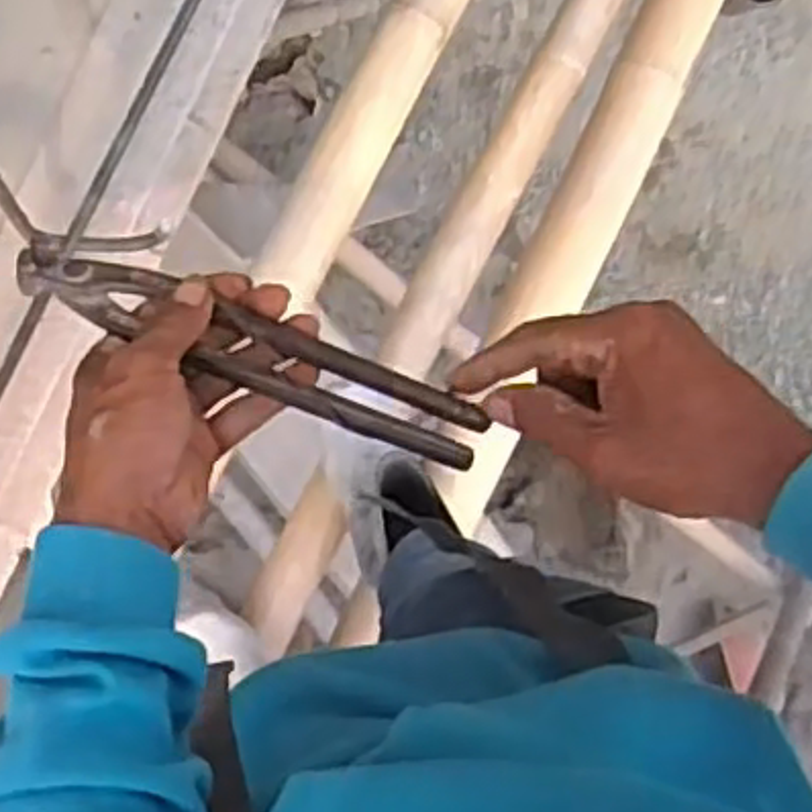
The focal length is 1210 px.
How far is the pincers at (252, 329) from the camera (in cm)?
52.3
